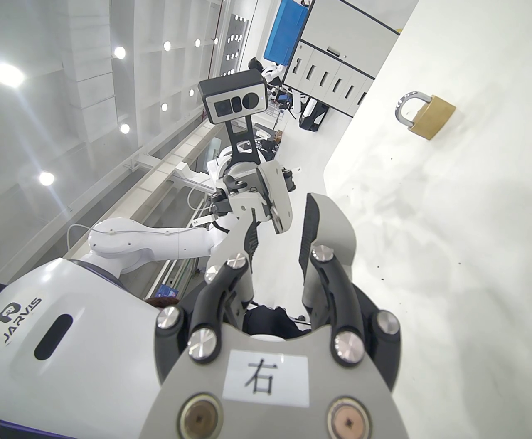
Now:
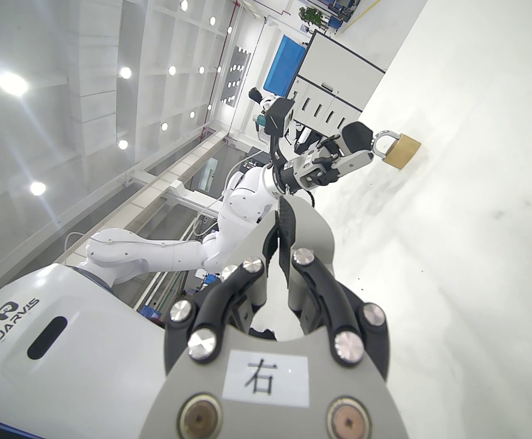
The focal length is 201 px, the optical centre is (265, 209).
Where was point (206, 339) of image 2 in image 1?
on the gripper
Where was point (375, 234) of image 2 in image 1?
[398, 217]
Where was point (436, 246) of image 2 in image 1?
[478, 235]
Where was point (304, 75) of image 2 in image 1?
[308, 39]
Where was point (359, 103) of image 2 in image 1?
[369, 68]
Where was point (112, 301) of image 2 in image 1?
[118, 294]
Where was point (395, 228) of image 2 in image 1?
[424, 210]
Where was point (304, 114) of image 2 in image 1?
[309, 83]
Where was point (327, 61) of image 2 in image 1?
[333, 22]
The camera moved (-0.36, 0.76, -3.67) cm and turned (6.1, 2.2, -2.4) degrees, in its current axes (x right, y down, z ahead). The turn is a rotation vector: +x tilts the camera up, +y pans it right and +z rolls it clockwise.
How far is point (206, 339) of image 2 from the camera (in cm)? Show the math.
Same point in image 1: it moves with the camera, so can't triangulate
Depth ≈ 5.7 cm
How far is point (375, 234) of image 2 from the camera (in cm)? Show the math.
Same point in image 1: (398, 217)
Lens distortion: small
Corrected for the turn = (398, 217) rotated by (-6.1, -2.2, 2.4) degrees = (388, 244)
Disparity in x = 388 - 375 = 13 px
Pixels from centre = 388 - 265 = 123 px
Depth = (focal length × move right - pixels from centre × move ahead) / disparity = (201 × (-0.36) - 123 × (-3.67)) / 13 = (-72.36 - (-451.41)) / 13 = 379.05 / 13 = 29.2 cm
